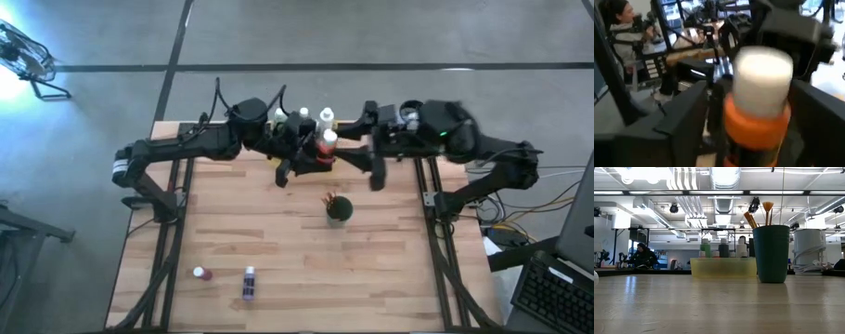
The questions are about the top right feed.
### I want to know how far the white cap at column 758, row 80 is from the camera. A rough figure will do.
approximately 4in

